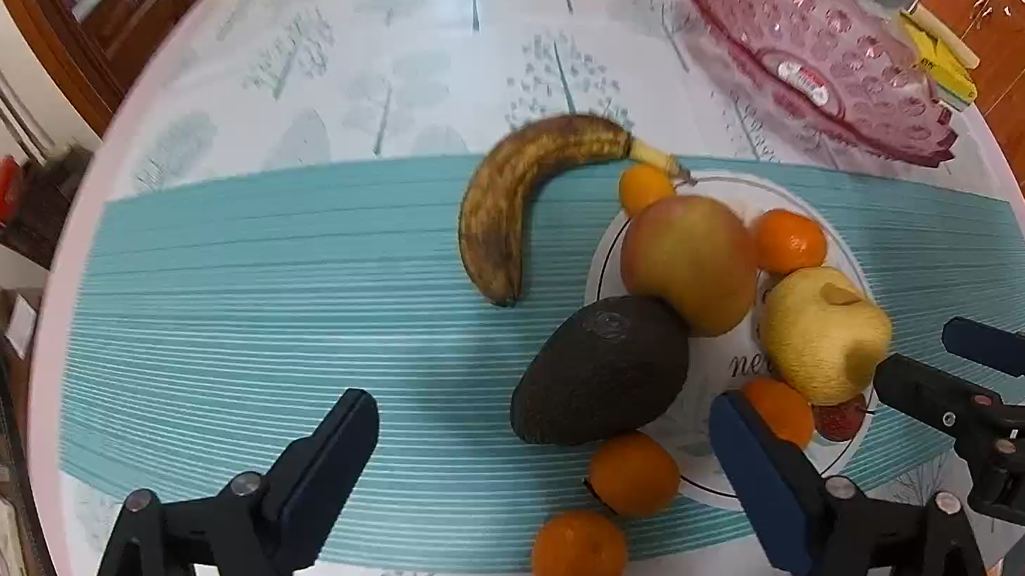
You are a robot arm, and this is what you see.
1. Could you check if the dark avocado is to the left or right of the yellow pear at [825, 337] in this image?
Left
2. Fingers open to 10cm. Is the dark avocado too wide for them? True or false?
False
